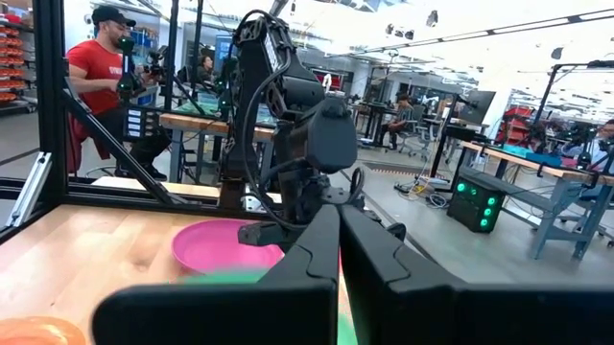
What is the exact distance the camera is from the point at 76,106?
59.4 centimetres

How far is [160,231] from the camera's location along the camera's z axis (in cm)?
60.5

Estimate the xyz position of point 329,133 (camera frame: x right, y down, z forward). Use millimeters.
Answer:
(25, -39, 327)

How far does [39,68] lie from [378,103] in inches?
190.25

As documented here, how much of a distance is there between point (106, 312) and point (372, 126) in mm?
5313

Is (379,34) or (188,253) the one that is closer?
(188,253)

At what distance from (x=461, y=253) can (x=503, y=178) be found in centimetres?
141.3

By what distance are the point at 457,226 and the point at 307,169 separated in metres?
3.140

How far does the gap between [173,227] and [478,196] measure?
3.112 meters

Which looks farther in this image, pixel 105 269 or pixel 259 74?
pixel 259 74

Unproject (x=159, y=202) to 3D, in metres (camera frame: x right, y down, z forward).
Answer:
(-0.325, 0.072, 0.688)

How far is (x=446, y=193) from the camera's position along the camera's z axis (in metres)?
3.677

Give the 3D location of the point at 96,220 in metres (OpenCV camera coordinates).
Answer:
(-0.409, 0.099, 0.600)

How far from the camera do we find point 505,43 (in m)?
4.354

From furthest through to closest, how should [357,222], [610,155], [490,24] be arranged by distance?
[490,24] > [610,155] > [357,222]

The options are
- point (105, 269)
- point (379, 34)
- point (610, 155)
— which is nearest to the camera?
point (105, 269)

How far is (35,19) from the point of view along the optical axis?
0.549m

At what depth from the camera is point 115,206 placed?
663 mm

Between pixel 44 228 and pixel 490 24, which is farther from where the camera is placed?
pixel 490 24

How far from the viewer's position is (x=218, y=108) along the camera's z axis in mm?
2023

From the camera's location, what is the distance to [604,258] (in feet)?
9.617

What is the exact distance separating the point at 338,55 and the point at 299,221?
16.525 ft

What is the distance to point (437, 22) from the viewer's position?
459.6 cm
